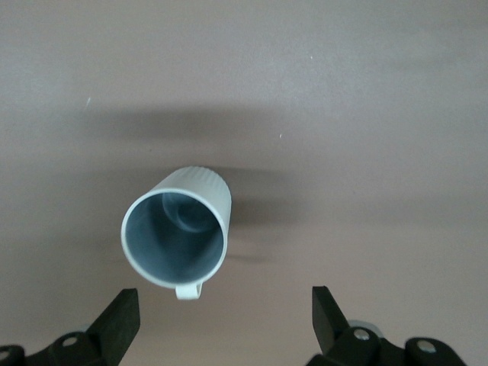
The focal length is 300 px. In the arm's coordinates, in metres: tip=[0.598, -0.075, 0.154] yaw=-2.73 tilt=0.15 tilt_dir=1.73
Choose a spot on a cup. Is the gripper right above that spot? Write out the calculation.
Cup: at (175, 226)
Spot straight below the gripper: (239, 201)
Error right in the image ≈ -0.069 m
Error up in the image ≈ -0.026 m
Image right, in the arm's axes = (cos(yaw), sin(yaw)) = (cos(-2.73), sin(-2.73)) = (-0.916, -0.400)
Image up, in the arm's axes = (-sin(yaw), cos(yaw)) = (0.400, -0.916)
Move = error right × image right + error up × image up = -0.069 × (-0.916, -0.400) + (-0.026) × (0.400, -0.916) = (0.053, 0.051) m
Target = tip + move = (0.598, -0.075) + (0.053, 0.051) = (0.651, -0.024) m
Distance to move = √(0.053² + 0.051²) = 0.074 m
Lined up (within 0.02 m)? 0.074 ≥ 0.02, so no
